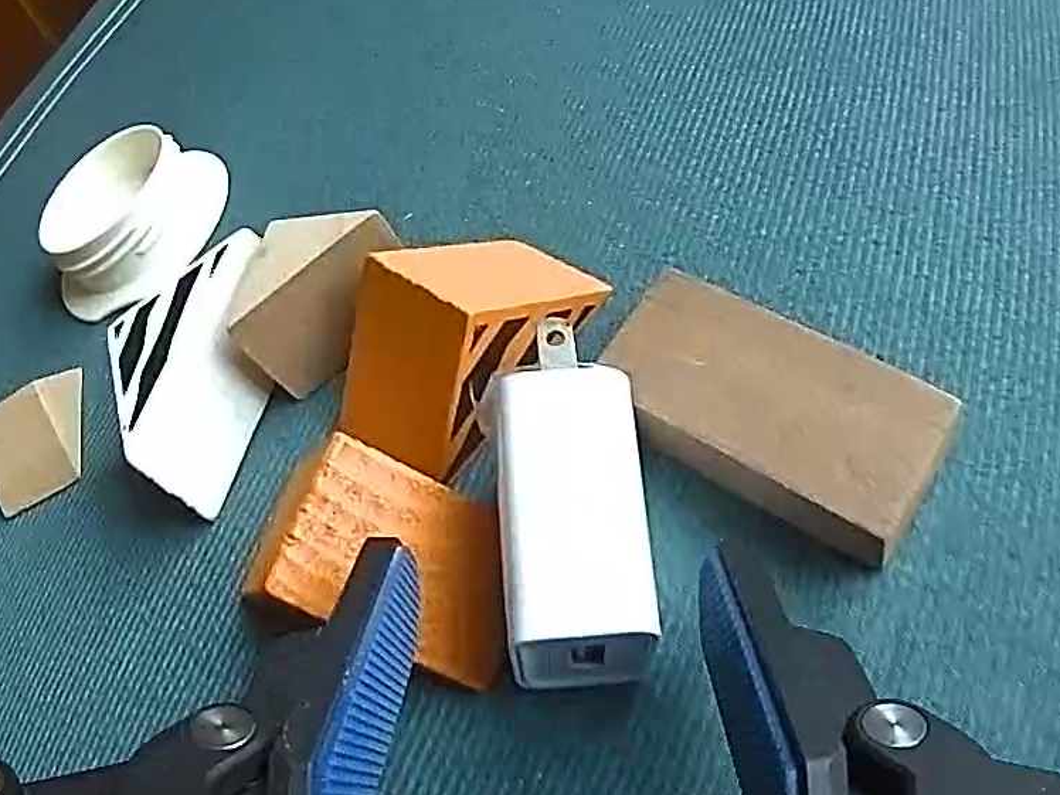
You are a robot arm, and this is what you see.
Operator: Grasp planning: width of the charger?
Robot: 20 millimetres
